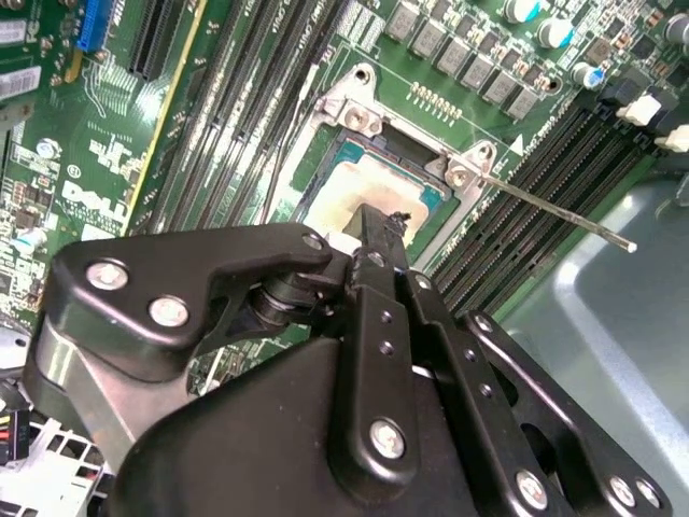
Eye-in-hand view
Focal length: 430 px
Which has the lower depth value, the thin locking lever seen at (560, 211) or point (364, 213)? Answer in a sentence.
That would be the thin locking lever seen at (560, 211).
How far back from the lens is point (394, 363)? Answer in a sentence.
The camera is 3.1 in from point (394, 363).
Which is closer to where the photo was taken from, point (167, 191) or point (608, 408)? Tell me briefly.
Point (608, 408), I think.
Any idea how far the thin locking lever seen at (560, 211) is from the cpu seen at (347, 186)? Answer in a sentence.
I get 3.0 in.
